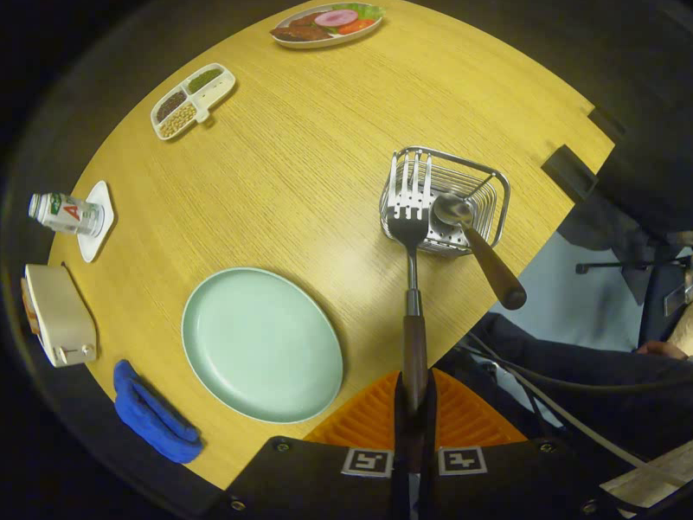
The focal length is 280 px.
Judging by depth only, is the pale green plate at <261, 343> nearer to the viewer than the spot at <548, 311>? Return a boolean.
True

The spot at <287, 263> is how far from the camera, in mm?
311 millimeters.

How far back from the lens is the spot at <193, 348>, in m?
0.29 meters.

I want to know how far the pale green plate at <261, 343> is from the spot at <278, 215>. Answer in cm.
17 centimeters.

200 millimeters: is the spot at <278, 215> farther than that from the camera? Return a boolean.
True

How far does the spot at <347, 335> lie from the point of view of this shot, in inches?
12 inches.

